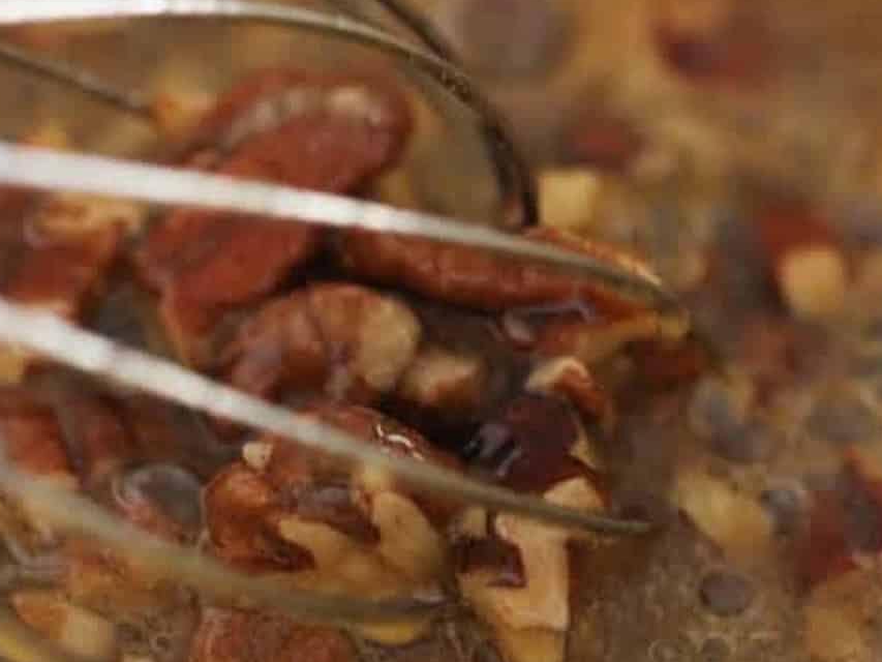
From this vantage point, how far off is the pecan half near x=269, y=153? 291 mm.
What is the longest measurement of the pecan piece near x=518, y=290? 27 mm.
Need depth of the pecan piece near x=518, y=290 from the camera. 284 mm.
